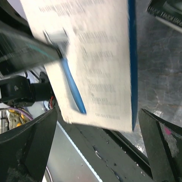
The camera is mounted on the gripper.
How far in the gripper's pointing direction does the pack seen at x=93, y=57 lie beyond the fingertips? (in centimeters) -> around 5.3 centimeters
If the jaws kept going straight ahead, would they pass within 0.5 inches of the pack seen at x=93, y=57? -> no
